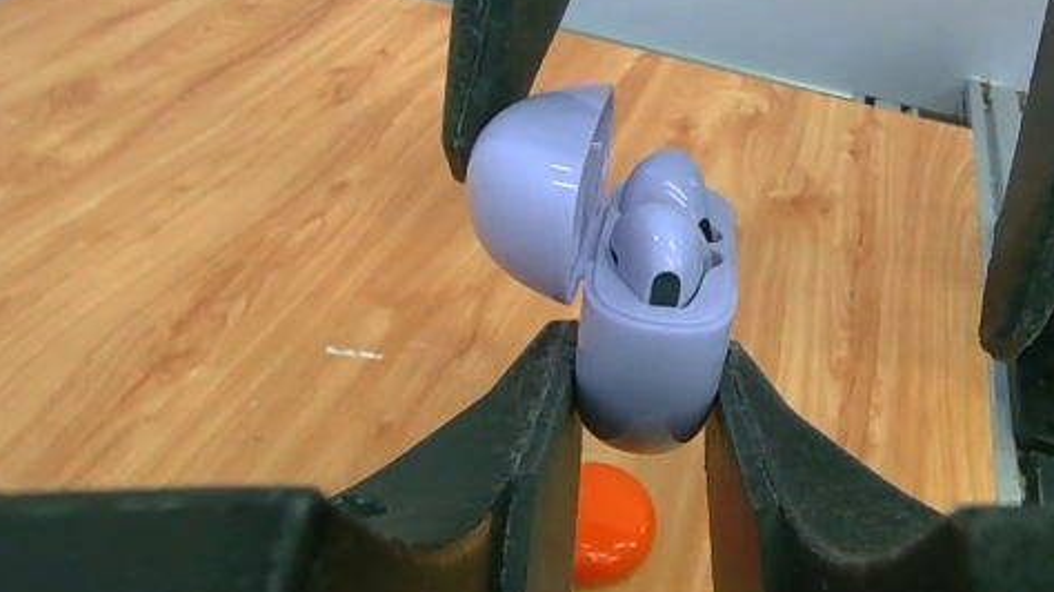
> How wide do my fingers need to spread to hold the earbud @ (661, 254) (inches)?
About 0.6 inches across.
